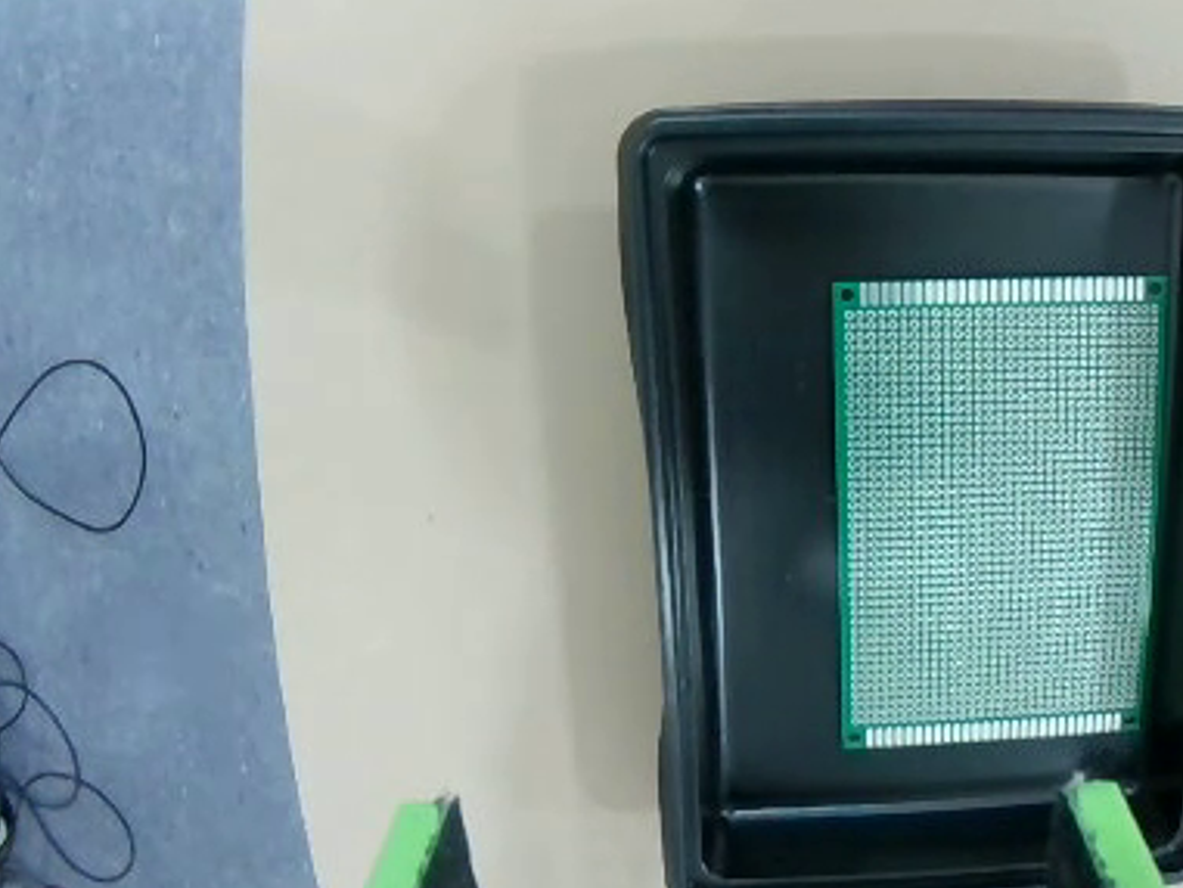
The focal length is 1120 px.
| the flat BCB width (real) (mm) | 79 |
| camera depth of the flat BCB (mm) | 264 |
